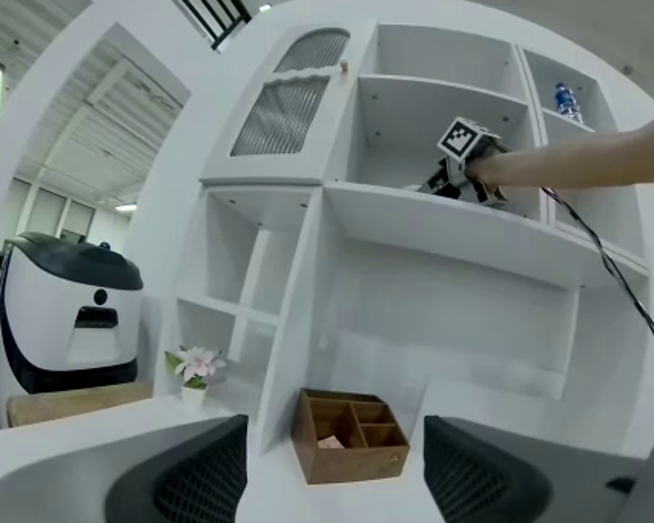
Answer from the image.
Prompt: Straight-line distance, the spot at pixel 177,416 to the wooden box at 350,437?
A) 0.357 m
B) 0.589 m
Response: A) 0.357 m

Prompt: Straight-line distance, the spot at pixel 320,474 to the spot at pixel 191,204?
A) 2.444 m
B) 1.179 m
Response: B) 1.179 m

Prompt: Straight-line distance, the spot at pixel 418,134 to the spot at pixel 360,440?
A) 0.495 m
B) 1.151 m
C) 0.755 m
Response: C) 0.755 m

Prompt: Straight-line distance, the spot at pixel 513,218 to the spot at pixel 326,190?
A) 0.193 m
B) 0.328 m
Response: B) 0.328 m

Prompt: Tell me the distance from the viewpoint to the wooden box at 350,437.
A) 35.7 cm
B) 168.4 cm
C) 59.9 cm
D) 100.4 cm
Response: A) 35.7 cm

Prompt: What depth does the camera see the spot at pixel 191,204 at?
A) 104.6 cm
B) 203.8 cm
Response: A) 104.6 cm

